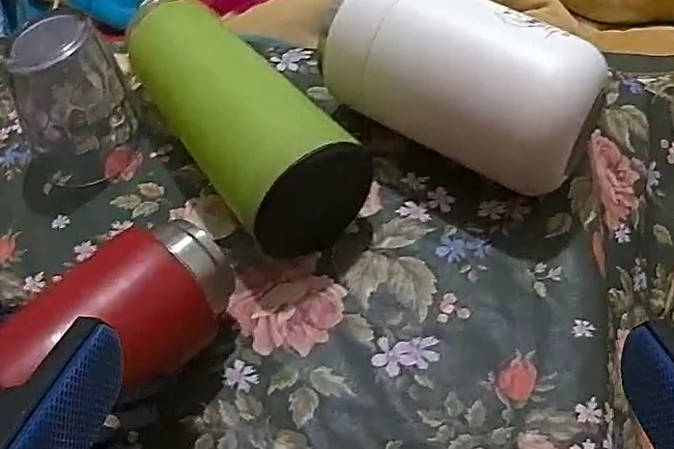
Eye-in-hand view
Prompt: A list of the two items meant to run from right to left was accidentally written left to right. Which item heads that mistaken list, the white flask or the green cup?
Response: the green cup

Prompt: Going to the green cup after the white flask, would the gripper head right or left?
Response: left

